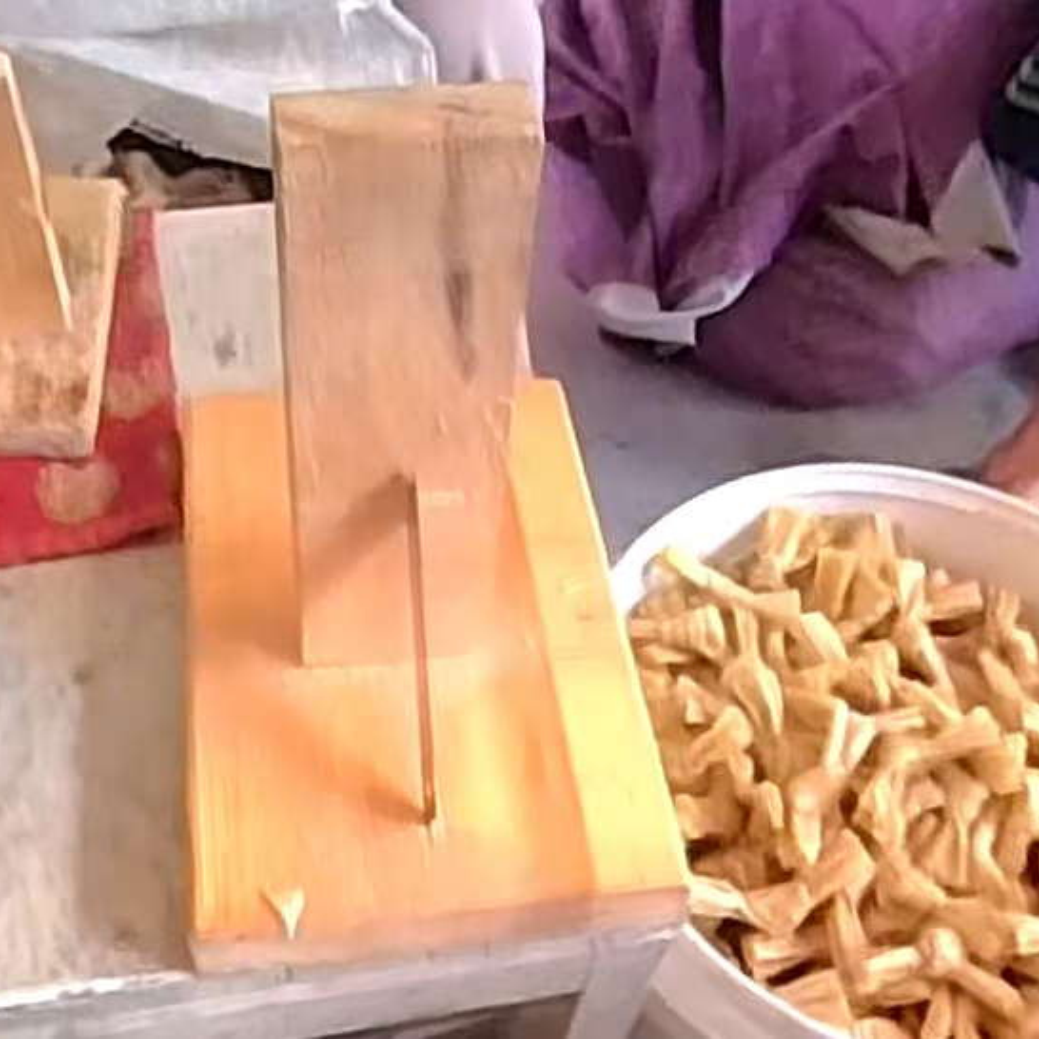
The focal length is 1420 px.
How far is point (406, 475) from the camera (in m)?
0.307
